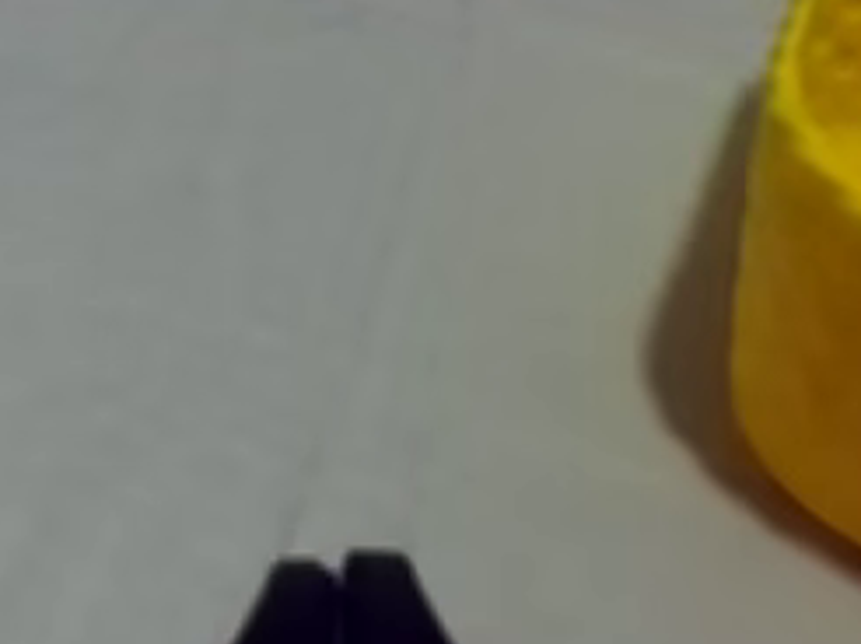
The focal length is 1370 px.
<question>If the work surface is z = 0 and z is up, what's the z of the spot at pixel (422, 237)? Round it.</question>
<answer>approximately 0 centimeters</answer>
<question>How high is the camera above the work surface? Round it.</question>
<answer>approximately 26 centimeters</answer>
